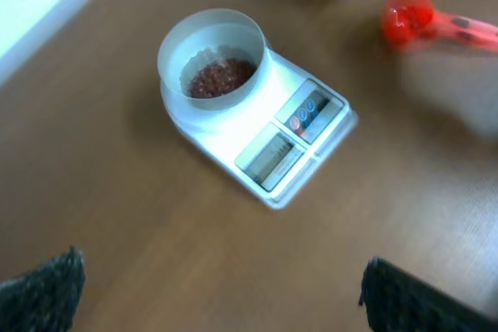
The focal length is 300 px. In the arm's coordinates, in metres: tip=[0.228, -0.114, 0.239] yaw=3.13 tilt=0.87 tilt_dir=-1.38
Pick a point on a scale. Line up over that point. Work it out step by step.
Scale: at (267, 129)
Where the gripper would land: (278, 285)
Gap right in the image ≈ -0.001 m
Gap up in the image ≈ 0.170 m
Image right, in the arm's axes = (cos(yaw), sin(yaw)) = (cos(3.13), sin(3.13)) = (-1.000, 0.012)
Image up, in the arm's axes = (-sin(yaw), cos(yaw)) = (-0.012, -1.000)
Move = gap right × image right + gap up × image up = -0.001 × (-1.000, 0.012) + 0.170 × (-0.012, -1.000) = (-0.001, -0.170) m
New position = tip + move = (0.228, -0.114) + (-0.001, -0.170) = (0.227, -0.284) m
Distance to move = √((-0.001)² + (-0.170)²) = 0.170 m
Lined up before moving (within 0.02 m)? 0.170 ≥ 0.02, so no
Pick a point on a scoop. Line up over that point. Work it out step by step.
Scoop: at (413, 22)
Where the gripper would land: (278, 285)
Gap right in the image ≈ 0.185 m
Gap up in the image ≈ 0.305 m
Image right, in the arm's axes = (cos(yaw), sin(yaw)) = (cos(3.13), sin(3.13)) = (-1.000, 0.012)
Image up, in the arm's axes = (-sin(yaw), cos(yaw)) = (-0.012, -1.000)
Move = gap right × image right + gap up × image up = 0.185 × (-1.000, 0.012) + 0.305 × (-0.012, -1.000) = (-0.189, -0.303) m
New position = tip + move = (0.228, -0.114) + (-0.189, -0.303) = (0.039, -0.417) m
Distance to move = √((-0.189)² + (-0.303)²) = 0.357 m
Lined up before moving (within 0.02 m)? 0.357 ≥ 0.02, so no
